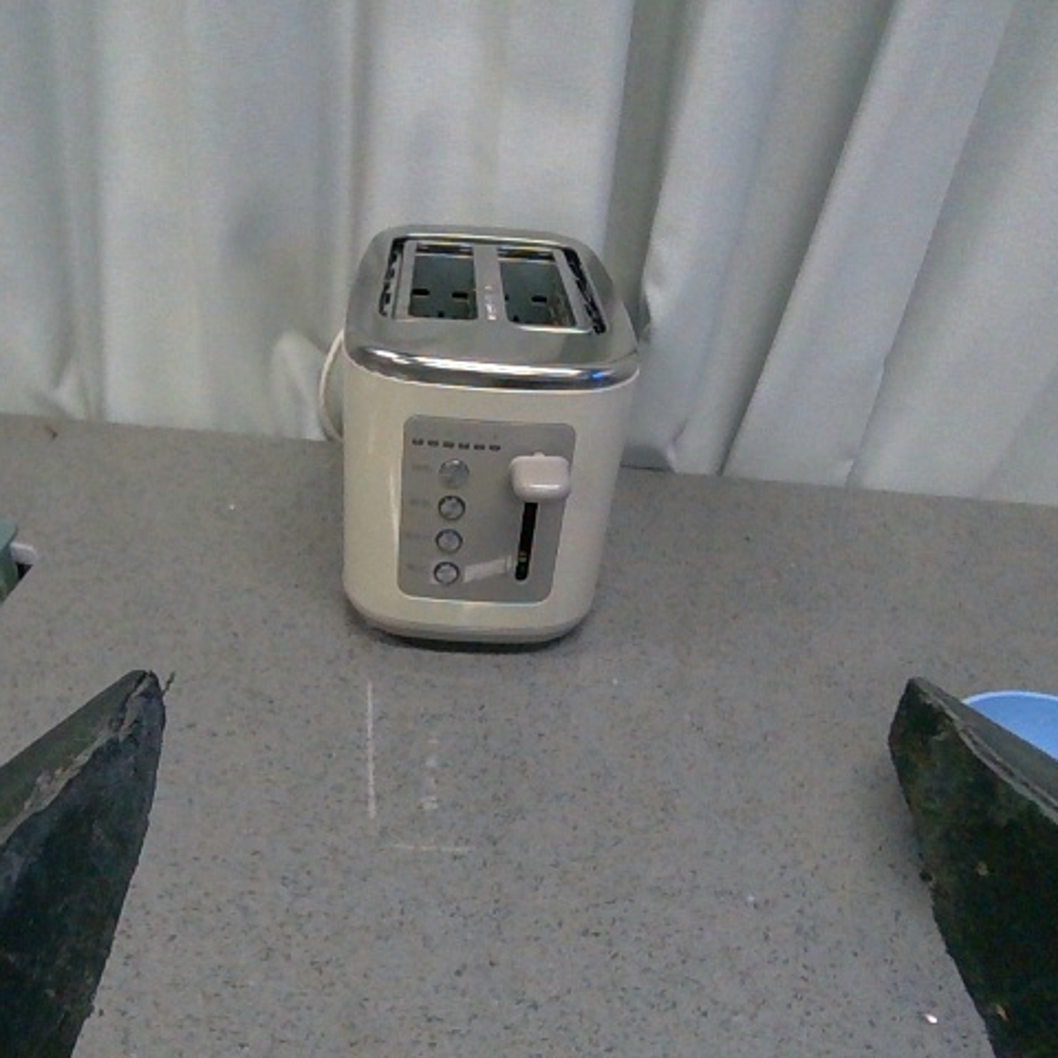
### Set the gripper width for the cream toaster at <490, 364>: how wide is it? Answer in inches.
The span of the cream toaster at <490, 364> from edge to edge is 5.6 in.

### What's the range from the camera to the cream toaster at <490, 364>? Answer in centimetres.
The range from the camera to the cream toaster at <490, 364> is 41.7 cm.

